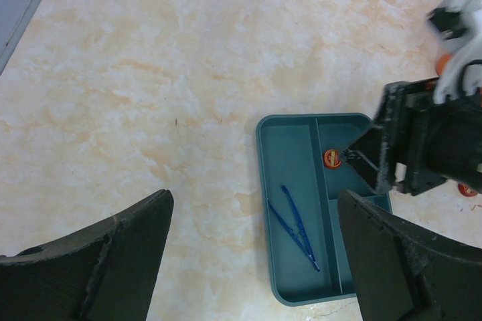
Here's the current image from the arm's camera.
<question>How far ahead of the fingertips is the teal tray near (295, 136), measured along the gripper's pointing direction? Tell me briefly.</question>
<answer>Around 7.3 inches to go.</answer>
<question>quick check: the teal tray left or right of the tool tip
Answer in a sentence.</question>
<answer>For the teal tray, it's right.</answer>
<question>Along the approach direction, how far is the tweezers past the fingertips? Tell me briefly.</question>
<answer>Around 2.4 inches to go.</answer>
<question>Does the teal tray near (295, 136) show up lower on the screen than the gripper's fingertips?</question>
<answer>No.</answer>
